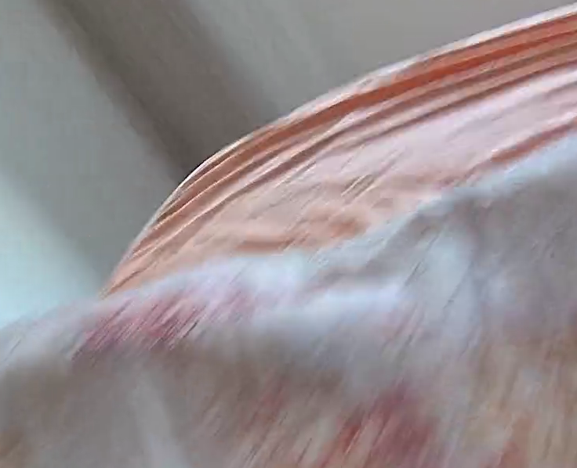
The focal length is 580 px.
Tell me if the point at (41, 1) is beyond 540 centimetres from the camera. no
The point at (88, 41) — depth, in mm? ~2306 millimetres
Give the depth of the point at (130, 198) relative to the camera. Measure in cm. ~228.5 centimetres
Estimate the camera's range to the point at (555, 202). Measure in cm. ~34.0 centimetres
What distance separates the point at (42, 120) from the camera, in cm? ~205.8 centimetres
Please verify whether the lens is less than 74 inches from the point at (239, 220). yes
